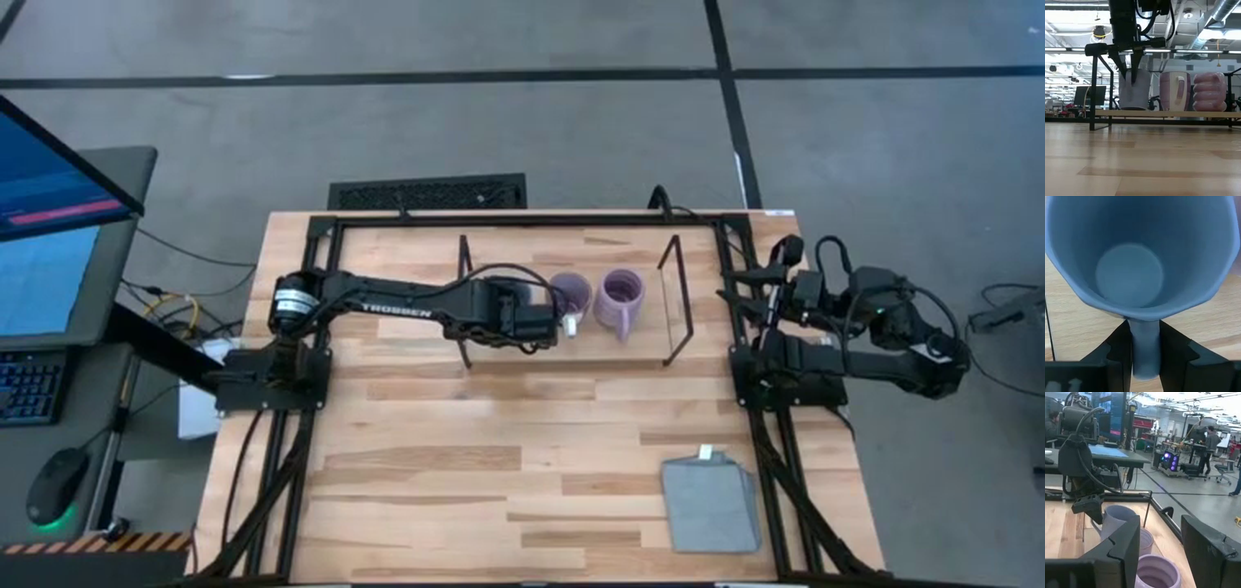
The distance between the camera and the spot at x=1140, y=263 comes out to 14.3 cm.
By my estimate, the spot at x=1171, y=235 is 12.9 cm from the camera.
Of the spot at x=1180, y=213 and the blue mug at x=1139, y=256, nearest the camera position is the spot at x=1180, y=213.
Along the camera's viewing axis, the spot at x=1075, y=265 is 10.1 cm out.
From where the picture was taken, the spot at x=1155, y=342 is about 8.9 cm away.
Measured from the camera, the spot at x=1187, y=227 is 11.7 cm away.
The spot at x=1072, y=250 appears at a camera distance of 10.3 cm.
